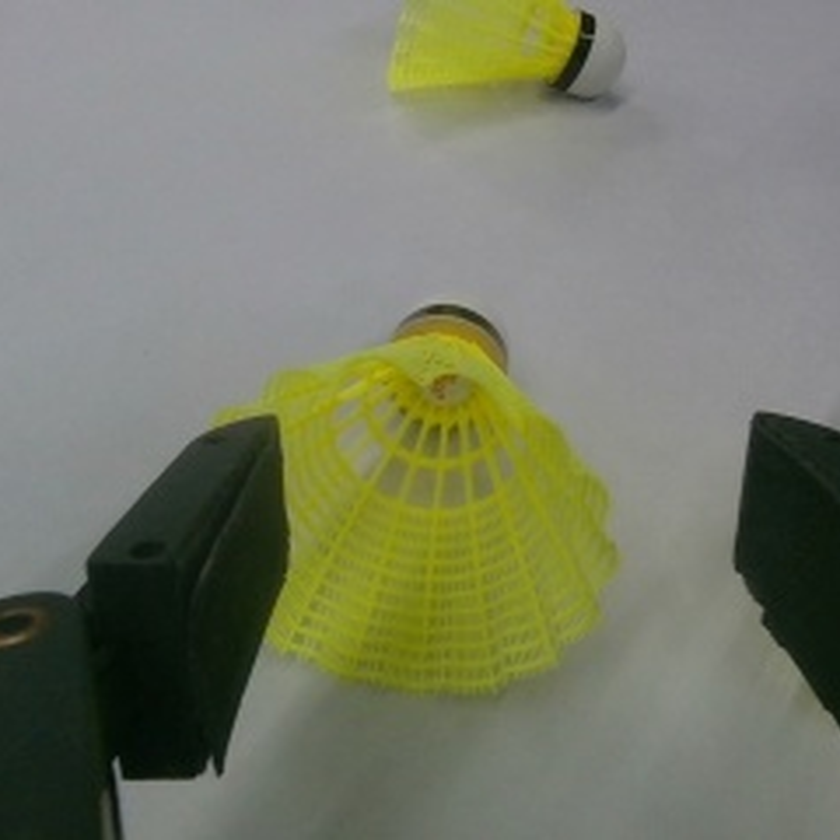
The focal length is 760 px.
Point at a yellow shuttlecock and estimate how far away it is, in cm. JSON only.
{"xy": [470, 43], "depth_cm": 25.4}
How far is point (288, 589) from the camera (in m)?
0.140
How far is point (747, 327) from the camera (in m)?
0.208
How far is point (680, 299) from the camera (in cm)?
21.3
